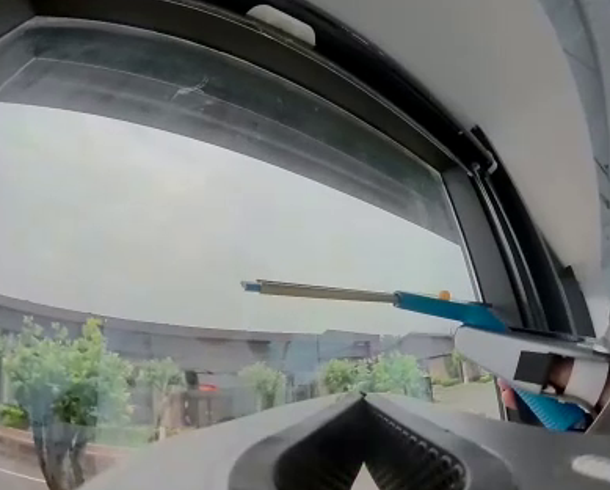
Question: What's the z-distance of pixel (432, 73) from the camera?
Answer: I'd say 36.0 centimeters.

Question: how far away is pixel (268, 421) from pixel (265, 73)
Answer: My estimate is 38.8 centimeters.

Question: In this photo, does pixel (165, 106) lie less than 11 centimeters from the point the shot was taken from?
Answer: no

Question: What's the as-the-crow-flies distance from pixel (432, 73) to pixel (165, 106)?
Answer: 43.2 centimeters

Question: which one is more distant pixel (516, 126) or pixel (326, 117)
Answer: My answer is pixel (516, 126).

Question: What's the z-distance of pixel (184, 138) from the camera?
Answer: Pixel (184, 138) sits about 23.0 centimeters away.

